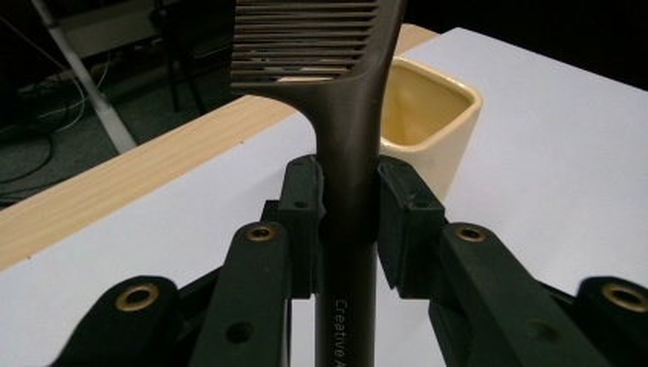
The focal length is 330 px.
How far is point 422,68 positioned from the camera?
0.23 m

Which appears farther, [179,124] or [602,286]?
[179,124]

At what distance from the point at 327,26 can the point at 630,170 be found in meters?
0.36

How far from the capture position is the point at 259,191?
0.30m

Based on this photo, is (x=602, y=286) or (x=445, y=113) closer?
(x=602, y=286)

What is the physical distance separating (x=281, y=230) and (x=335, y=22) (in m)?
0.06

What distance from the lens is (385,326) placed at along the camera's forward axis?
8.73 inches

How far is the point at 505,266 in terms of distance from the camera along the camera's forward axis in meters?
0.06

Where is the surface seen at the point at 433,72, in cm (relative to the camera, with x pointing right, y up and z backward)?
(7.4, 7.5, -22.4)

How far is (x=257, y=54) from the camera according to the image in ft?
0.31

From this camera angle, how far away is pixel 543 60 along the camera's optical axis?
453mm

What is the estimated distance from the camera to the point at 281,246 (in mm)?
69

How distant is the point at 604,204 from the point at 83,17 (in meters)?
1.68

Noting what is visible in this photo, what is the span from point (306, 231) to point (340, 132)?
0.104 ft

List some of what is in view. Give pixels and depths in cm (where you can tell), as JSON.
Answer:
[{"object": "dark brown comb", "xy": [347, 115], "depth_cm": 9.4}, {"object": "cream square cup", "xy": [427, 127]}]

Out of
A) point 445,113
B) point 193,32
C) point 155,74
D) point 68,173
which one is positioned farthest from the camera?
point 155,74

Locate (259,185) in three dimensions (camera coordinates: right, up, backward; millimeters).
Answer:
(-60, -2, -307)

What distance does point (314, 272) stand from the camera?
8.3 cm
